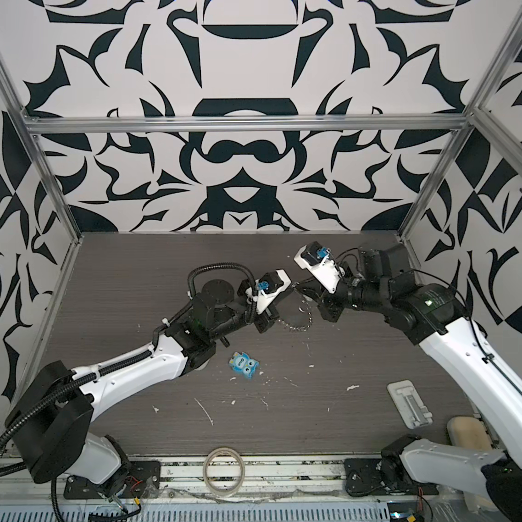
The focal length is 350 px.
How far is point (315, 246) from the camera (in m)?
0.595
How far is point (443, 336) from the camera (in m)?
0.460
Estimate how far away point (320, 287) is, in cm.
63.2
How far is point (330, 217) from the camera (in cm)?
122.8
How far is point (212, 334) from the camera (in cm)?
63.1
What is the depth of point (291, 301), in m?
0.736
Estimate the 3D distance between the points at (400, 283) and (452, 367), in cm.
13.2
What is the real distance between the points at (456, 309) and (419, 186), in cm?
79.4
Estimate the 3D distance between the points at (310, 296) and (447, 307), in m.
0.247
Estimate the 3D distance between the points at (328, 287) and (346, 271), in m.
0.063
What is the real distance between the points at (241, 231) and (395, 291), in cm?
78.3
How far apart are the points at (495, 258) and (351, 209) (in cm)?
45.4
